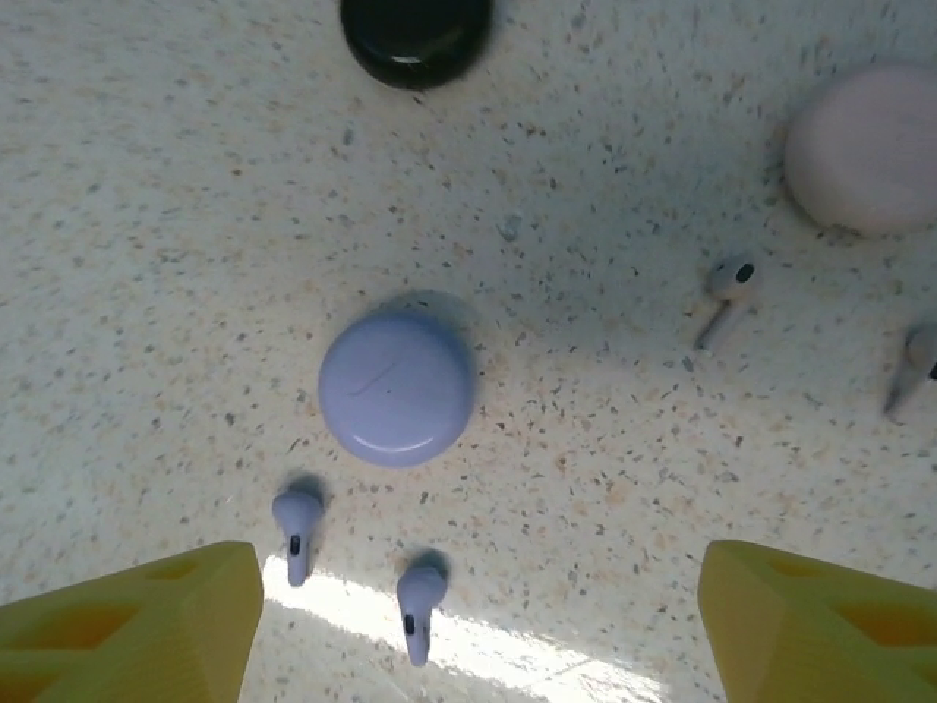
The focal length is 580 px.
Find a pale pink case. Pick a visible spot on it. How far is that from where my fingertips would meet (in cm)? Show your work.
Where the fingertips would meet: pixel (479, 570), depth ≈ 9.3 cm
Pale pink case: pixel (864, 147), depth ≈ 16.1 cm
Ahead = object depth - fingertip depth = 16.1 - 9.3 = 6.8 cm
Right of the fingertips ≈ 11.1 cm
Down from the fingertips ≈ -9.4 cm
Distance = √(ahead² + right² + down²) = √(6.8² + 11.1² + (-9.4)²) = 16.1 cm
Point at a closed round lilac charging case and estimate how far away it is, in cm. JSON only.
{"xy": [396, 388], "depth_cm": 17.3}
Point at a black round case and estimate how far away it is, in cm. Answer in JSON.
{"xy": [416, 32], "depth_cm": 17.5}
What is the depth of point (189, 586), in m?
0.07
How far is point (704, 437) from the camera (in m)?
0.18
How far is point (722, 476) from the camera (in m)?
0.18
